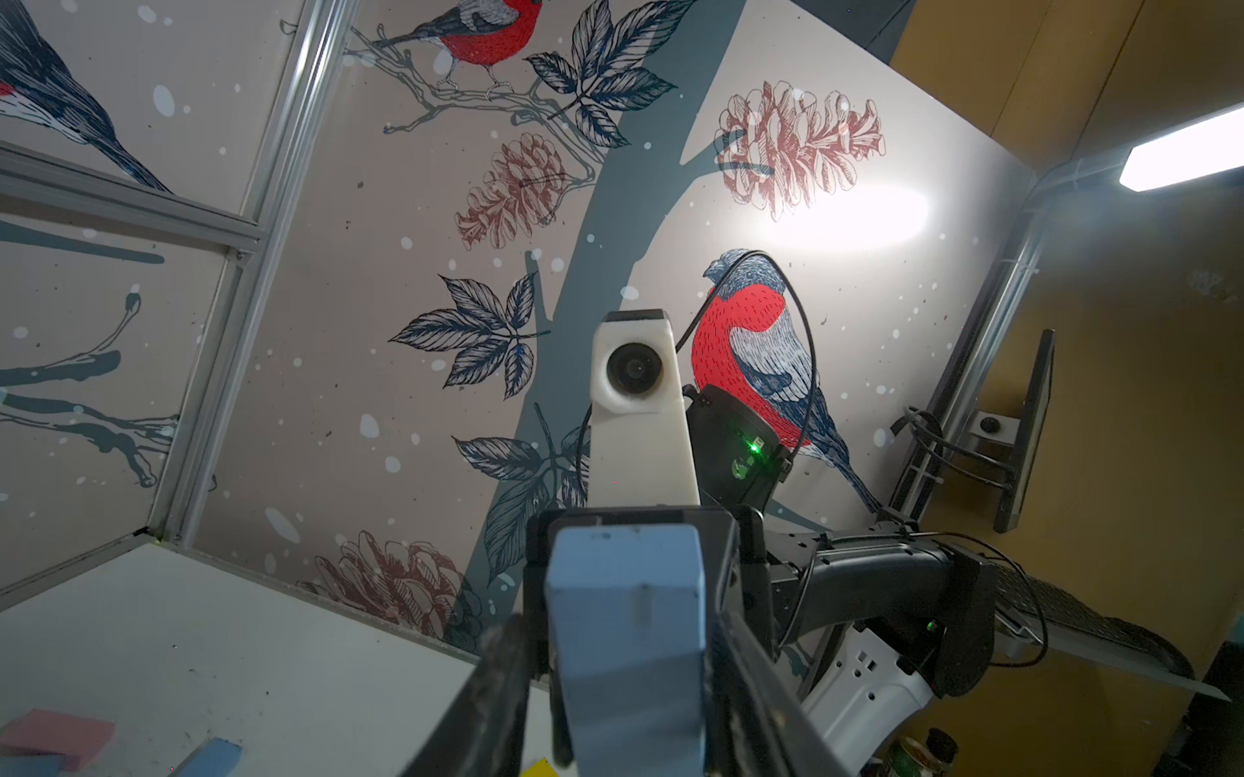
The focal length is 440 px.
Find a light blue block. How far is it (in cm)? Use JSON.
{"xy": [624, 581], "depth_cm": 7.7}
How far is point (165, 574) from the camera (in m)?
0.549
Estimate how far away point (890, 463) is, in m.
0.681
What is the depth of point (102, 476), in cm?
53.9
